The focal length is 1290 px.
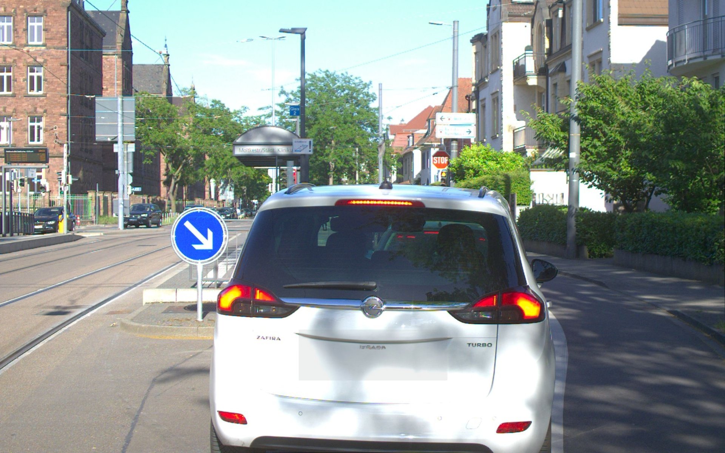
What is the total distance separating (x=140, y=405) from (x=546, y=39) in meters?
58.7

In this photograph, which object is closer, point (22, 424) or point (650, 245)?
point (22, 424)

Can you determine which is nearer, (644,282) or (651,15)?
(644,282)

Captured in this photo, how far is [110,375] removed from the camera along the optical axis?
11.5 meters

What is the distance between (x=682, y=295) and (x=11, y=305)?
11168 mm

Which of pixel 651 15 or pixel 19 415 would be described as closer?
pixel 19 415

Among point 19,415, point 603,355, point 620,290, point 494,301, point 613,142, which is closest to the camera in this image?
point 494,301

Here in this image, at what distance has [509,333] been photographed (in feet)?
20.5

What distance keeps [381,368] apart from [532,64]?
59.9 meters

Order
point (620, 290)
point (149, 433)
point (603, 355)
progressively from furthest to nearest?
point (620, 290) → point (603, 355) → point (149, 433)

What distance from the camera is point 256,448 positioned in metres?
6.31

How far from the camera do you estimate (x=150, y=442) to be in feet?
26.8

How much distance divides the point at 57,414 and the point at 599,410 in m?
4.12

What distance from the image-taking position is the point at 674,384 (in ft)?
37.8

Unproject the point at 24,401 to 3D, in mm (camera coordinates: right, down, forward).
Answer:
(-2570, 1369, 9908)

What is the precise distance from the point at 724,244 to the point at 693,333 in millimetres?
8295

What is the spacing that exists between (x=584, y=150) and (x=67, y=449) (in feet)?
91.8

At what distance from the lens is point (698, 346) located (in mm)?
14643

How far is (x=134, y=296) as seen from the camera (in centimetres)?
2064

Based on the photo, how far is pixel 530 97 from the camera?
2633 inches

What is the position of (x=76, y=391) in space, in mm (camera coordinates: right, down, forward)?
(-2301, 1362, 10478)

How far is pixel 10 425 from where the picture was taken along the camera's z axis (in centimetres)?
893

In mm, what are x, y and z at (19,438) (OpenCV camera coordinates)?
(-2214, 1395, 8399)
